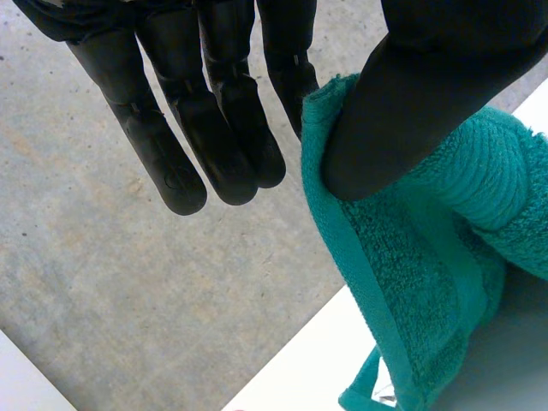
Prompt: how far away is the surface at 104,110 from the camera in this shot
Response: 62.7 centimetres

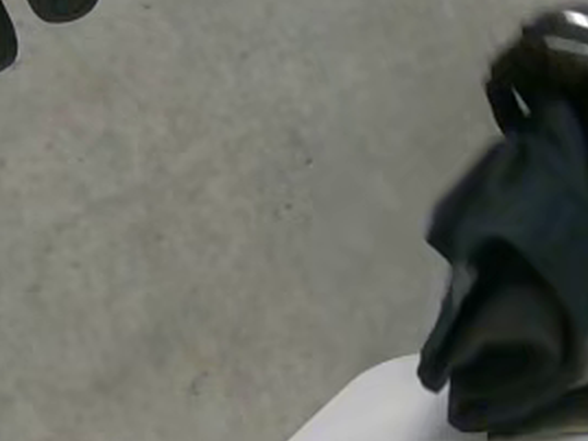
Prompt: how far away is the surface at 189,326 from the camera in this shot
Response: 83.7 centimetres

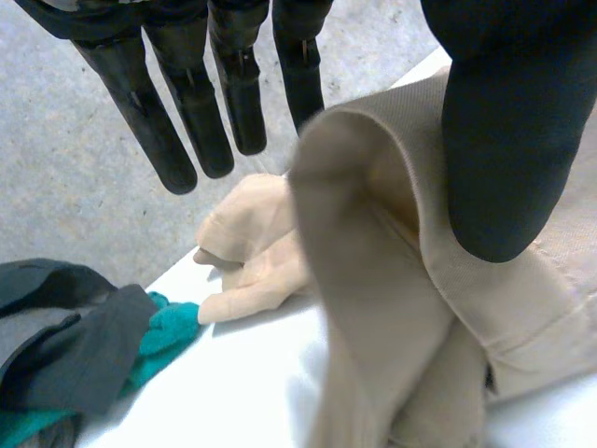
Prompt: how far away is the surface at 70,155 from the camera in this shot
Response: 54.9 centimetres

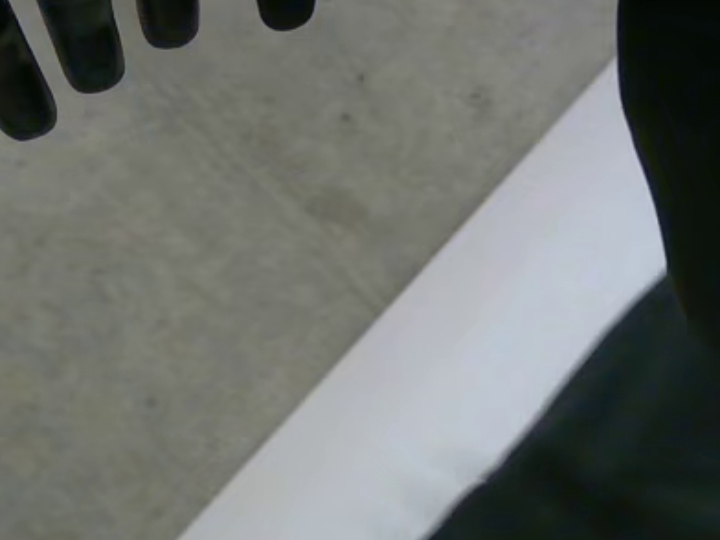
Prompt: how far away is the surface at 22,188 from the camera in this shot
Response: 57.9 centimetres

